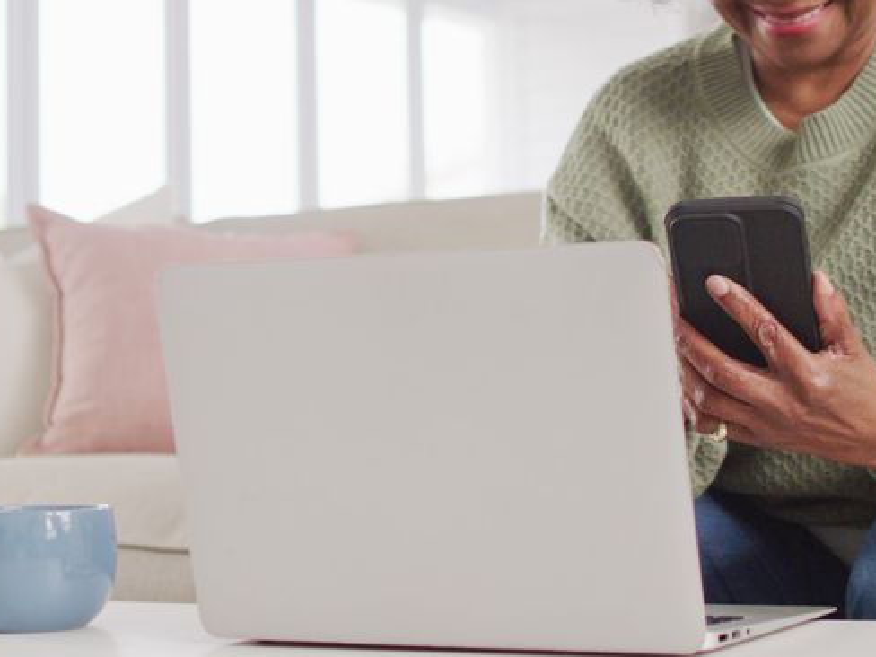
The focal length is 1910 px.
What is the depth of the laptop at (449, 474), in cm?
102.2
